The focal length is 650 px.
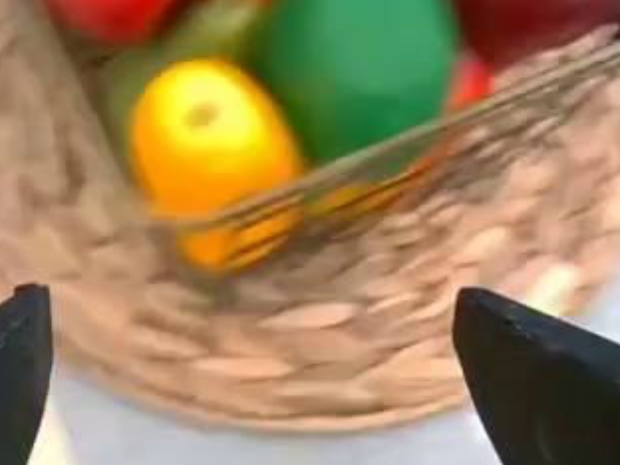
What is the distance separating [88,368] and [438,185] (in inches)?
7.31

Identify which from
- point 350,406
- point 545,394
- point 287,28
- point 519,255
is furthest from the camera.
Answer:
point 519,255

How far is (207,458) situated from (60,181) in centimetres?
14.4

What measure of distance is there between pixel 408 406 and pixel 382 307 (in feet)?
0.14

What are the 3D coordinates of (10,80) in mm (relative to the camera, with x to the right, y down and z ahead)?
(-158, -80, 317)

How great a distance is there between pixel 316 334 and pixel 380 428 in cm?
4.6

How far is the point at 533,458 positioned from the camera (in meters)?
0.09

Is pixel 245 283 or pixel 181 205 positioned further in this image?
pixel 245 283

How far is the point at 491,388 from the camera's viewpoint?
103 millimetres

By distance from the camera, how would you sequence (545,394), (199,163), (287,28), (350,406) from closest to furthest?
(545,394)
(199,163)
(287,28)
(350,406)

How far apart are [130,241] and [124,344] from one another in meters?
0.05

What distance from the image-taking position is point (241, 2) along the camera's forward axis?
0.783 ft

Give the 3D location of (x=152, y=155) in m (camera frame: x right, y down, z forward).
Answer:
(-0.047, -0.023, 0.186)

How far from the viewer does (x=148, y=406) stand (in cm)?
26.8

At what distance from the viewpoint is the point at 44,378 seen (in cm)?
9.6

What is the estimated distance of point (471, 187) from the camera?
0.33 m

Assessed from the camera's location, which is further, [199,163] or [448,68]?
[448,68]

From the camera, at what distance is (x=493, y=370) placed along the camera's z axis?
10.3cm

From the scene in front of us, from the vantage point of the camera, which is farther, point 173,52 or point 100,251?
point 100,251

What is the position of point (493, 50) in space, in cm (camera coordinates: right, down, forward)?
(6.6, -6.7, 24.5)

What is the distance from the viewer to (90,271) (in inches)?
11.03

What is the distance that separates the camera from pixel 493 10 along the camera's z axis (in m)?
0.23

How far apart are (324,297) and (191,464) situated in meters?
0.09
